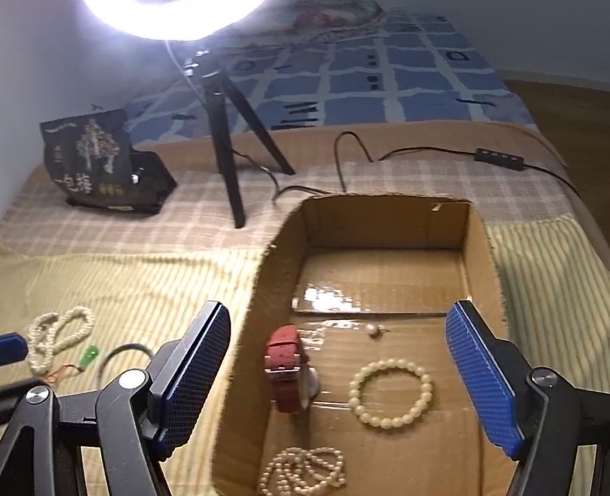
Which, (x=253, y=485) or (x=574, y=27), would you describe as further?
(x=574, y=27)

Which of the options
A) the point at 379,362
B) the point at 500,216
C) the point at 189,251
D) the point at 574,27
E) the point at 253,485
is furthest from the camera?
the point at 574,27

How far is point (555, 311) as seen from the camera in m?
0.260

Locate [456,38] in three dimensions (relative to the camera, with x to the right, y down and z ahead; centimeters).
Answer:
(47.3, -65.8, 92.6)

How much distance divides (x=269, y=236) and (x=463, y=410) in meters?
0.264

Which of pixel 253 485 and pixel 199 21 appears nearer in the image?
pixel 253 485

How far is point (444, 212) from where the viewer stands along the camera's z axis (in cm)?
30.6

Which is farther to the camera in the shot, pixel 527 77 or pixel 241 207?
pixel 527 77

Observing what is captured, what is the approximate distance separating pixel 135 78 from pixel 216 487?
1119mm

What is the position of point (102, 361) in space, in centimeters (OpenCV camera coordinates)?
(-20.5, 11.7, 31.0)

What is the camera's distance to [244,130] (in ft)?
2.060

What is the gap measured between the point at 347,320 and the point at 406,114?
0.429 metres

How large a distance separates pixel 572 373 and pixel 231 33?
1.185m

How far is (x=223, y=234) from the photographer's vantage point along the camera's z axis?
418 millimetres

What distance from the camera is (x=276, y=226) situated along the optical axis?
0.409 meters

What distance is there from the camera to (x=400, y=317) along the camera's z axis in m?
0.294

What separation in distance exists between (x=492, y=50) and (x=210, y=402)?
67.79 inches

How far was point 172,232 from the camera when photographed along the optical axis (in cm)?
43.2

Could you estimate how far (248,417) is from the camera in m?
0.228

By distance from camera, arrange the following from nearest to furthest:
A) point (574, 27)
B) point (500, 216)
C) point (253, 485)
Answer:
point (253, 485)
point (500, 216)
point (574, 27)

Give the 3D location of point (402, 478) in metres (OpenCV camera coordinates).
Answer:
(0.061, 0.160, 0.203)

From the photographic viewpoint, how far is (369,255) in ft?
1.138

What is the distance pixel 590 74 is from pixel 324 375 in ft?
6.388
